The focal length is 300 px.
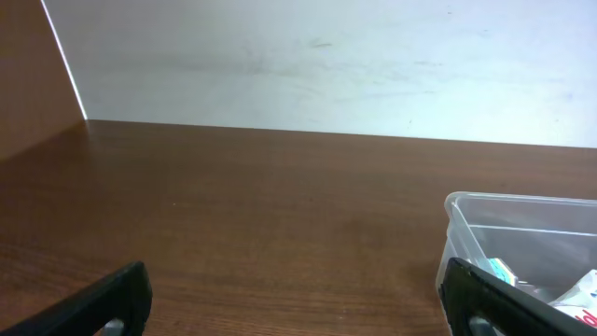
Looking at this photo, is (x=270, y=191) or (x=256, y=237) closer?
(x=256, y=237)

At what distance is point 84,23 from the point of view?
0.583m

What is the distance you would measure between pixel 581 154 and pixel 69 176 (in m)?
0.895

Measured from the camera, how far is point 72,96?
64.7 cm

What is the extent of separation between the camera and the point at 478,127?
1.940 ft

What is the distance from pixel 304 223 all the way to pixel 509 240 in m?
0.214

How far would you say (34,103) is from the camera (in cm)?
56.7

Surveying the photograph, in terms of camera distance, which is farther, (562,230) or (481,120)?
(481,120)

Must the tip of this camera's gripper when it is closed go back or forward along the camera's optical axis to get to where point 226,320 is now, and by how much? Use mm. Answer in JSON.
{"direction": "forward", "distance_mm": 169}

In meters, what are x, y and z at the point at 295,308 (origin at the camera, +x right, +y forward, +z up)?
(-0.004, 0.276, -0.128)

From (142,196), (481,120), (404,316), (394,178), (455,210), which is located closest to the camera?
(455,210)

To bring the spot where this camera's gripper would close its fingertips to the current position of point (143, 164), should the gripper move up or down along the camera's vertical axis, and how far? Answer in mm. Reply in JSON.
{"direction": "up", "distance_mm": 40}

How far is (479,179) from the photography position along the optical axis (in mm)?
477

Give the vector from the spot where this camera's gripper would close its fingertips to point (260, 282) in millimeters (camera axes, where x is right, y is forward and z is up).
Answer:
(-38, 205, -79)

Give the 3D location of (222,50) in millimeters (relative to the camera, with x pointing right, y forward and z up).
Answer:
(-148, 578, 225)

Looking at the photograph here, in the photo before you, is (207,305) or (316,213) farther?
(316,213)

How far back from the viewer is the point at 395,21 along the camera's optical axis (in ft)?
1.700

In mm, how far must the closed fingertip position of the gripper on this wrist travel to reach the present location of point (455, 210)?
199

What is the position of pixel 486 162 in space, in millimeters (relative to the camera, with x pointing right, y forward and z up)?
(328, 528, 10)

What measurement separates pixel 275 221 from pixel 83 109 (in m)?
0.580

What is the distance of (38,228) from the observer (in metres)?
0.365

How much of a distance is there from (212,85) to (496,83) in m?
0.541

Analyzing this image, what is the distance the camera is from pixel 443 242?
354 mm

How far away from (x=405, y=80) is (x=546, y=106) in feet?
0.868

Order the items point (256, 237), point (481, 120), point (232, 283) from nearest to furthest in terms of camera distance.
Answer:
1. point (232, 283)
2. point (256, 237)
3. point (481, 120)

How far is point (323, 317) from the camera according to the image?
269 millimetres

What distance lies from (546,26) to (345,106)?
13.83 inches
